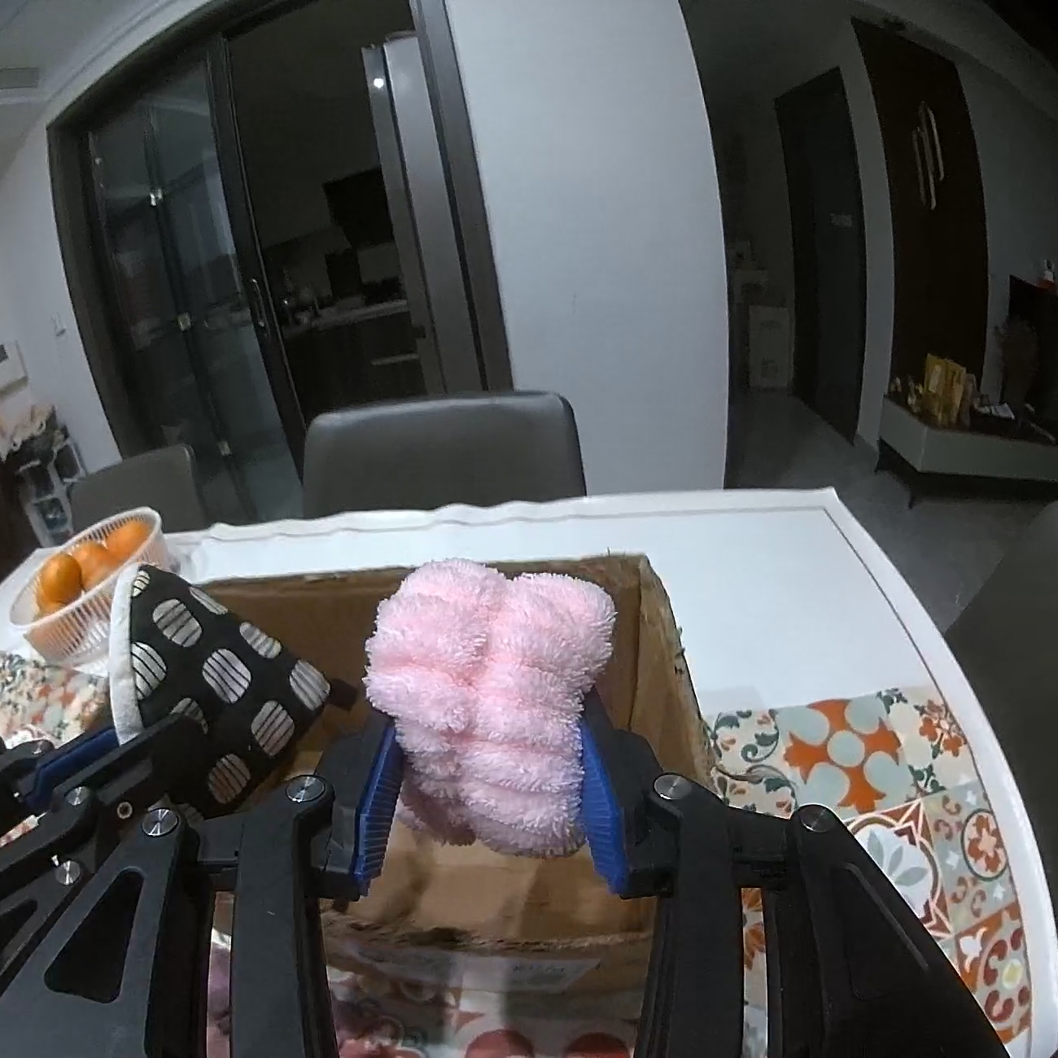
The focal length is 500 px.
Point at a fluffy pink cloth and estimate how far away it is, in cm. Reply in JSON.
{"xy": [482, 666], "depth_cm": 10.7}
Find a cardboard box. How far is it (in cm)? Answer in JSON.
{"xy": [473, 916], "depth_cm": 20.5}
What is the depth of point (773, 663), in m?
0.31
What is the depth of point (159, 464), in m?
0.69
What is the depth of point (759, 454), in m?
2.17
